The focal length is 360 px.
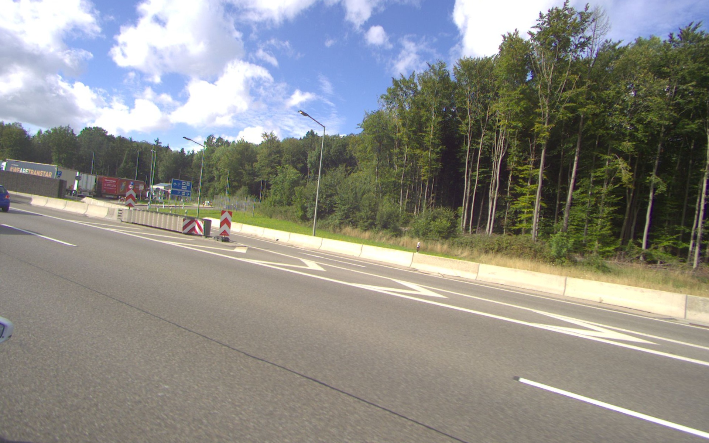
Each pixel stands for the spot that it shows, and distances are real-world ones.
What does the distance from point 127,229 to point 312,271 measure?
42.4 feet

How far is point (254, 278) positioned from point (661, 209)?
68287mm

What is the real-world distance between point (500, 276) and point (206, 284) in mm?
12618

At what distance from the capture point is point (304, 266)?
1291cm

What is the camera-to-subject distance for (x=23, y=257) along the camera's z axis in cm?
787

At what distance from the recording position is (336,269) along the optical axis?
13.4 m

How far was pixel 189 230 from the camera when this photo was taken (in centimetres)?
1933

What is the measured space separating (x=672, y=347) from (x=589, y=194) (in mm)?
46179

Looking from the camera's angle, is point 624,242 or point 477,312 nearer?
point 477,312

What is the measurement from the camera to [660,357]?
6.32 m

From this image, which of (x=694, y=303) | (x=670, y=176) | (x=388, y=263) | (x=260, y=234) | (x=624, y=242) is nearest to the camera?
(x=694, y=303)

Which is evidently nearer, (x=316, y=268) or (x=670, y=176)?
(x=316, y=268)

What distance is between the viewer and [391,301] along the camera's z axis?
327 inches

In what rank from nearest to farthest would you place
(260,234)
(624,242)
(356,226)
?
(260,234)
(356,226)
(624,242)

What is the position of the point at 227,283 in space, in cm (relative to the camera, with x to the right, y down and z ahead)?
(-278, 109, 788)

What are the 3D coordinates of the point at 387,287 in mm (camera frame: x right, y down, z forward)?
(906, 1552, 10580)

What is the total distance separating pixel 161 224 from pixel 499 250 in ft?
84.5

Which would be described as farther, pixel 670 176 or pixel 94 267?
pixel 670 176

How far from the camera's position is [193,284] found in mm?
7389

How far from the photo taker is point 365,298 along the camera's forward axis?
8264 mm

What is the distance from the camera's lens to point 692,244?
45.2m

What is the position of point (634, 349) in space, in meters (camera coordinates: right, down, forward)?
(5.08, 2.08, 6.64)

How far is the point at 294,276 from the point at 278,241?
1669 centimetres
